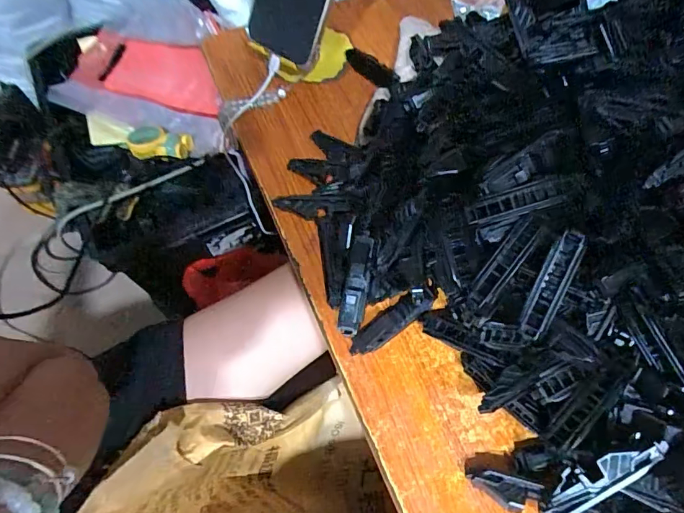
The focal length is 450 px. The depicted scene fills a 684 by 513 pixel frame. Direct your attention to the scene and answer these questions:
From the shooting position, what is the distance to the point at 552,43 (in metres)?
0.32

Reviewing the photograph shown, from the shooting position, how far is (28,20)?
3.644ft

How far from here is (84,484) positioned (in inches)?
15.74

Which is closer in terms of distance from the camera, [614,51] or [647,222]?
[647,222]

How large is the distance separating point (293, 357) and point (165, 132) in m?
0.59

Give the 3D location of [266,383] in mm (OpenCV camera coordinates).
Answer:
(-75, 130, 469)

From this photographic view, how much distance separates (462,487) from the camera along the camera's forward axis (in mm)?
295

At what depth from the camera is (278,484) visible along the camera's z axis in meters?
0.59

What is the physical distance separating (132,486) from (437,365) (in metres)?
0.27

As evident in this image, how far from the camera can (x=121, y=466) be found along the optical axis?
0.37 meters

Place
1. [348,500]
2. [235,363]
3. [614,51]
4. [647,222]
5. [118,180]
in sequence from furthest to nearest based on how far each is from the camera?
[118,180], [348,500], [235,363], [614,51], [647,222]

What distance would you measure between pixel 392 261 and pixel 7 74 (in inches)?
48.61

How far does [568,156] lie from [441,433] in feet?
0.70

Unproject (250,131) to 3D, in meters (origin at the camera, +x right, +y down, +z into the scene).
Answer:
(-0.089, -0.126, 0.457)

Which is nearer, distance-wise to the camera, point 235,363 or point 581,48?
point 581,48

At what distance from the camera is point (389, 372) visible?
0.34 m

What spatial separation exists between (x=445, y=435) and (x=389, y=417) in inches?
1.64

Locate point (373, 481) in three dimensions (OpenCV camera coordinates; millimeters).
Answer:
(49, 341, 677)

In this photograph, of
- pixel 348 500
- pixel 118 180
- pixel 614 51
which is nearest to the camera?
pixel 614 51

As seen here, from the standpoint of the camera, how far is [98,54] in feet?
3.18

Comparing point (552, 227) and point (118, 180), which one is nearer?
point (552, 227)

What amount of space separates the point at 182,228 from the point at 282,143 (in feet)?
1.45

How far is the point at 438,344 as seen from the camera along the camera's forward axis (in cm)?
34.2
